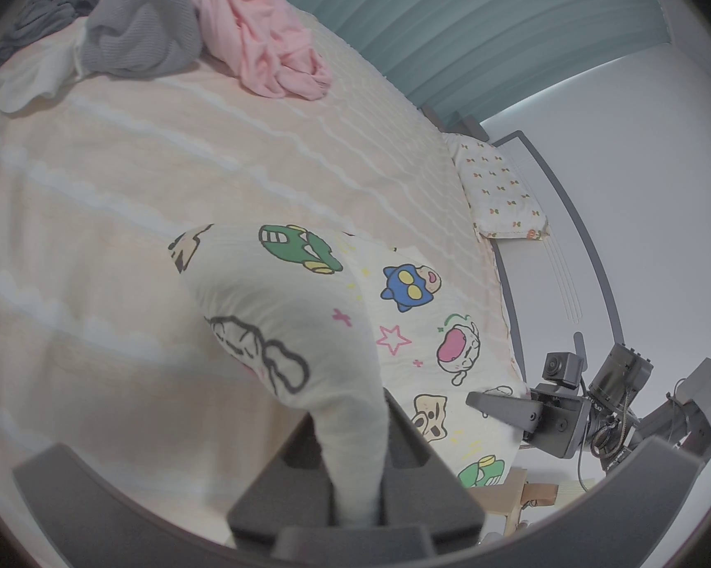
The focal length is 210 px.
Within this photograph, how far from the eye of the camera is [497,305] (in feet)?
2.185

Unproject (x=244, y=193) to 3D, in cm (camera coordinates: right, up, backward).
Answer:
(-9.3, 7.5, -15.7)

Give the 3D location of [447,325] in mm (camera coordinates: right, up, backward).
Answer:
(71, -32, -156)

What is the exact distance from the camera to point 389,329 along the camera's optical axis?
0.151 metres

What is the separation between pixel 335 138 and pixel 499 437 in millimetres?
401

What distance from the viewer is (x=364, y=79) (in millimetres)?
492

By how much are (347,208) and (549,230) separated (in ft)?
3.376

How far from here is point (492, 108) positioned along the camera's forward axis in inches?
42.17

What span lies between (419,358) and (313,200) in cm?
17.8

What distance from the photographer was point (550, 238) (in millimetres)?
743

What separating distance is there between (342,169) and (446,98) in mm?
1528

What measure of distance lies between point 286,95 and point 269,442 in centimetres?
38.6

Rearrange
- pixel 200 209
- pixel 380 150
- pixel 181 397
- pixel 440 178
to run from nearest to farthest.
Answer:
pixel 181 397, pixel 200 209, pixel 380 150, pixel 440 178

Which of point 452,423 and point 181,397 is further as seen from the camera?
point 452,423

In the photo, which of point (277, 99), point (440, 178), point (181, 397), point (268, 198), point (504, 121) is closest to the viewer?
point (181, 397)

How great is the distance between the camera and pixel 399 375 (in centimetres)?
14.0

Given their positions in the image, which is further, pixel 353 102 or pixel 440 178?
pixel 440 178

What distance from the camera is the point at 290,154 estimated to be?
0.204 metres

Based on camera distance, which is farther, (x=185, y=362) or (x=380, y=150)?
(x=380, y=150)

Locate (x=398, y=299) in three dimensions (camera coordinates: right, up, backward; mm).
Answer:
(33, -12, -162)

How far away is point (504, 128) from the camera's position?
3.340 feet

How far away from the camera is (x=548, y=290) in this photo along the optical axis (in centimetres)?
71.7
